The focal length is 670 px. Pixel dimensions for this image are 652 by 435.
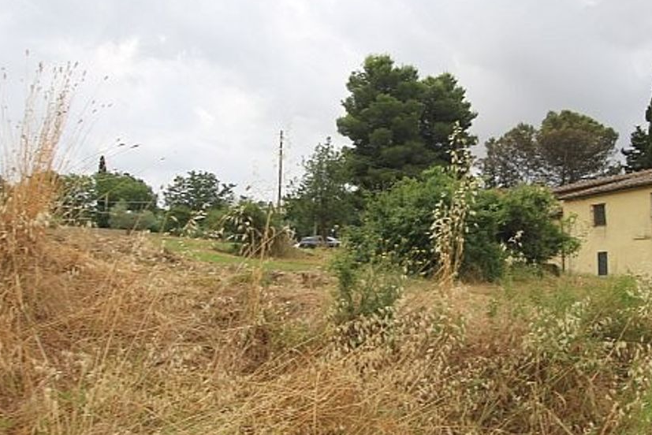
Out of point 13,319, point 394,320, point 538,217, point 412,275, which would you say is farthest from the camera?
point 538,217

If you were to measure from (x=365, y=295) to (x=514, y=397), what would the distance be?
4.14 ft

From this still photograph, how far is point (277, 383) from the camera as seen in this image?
3735 mm

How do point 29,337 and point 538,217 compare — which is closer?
point 29,337

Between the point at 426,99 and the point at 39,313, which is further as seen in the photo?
the point at 426,99

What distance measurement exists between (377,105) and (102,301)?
1234 inches

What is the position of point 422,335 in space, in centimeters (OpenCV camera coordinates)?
(64, 76, 431)

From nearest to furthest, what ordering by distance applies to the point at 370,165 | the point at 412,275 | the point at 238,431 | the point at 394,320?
the point at 238,431 < the point at 394,320 < the point at 412,275 < the point at 370,165

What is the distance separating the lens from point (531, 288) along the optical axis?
5.72m

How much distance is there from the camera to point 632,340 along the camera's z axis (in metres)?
4.55

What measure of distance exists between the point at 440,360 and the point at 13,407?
2262mm

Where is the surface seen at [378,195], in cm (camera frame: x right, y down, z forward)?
(83, -32, 984)

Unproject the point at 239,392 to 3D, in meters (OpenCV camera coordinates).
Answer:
(-0.41, 0.89, 3.61)

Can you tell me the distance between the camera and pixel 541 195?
31.7 feet

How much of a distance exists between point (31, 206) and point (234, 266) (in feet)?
5.70

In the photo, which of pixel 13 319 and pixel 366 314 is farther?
pixel 366 314

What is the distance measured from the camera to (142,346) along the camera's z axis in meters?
3.99

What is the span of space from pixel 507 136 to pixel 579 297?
137ft

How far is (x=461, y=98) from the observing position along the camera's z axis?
3654 cm

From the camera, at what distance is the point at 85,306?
13.4 ft

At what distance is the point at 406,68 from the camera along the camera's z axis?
117 ft

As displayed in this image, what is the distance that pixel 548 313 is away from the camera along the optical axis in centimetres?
447

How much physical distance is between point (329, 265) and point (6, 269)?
2631 mm
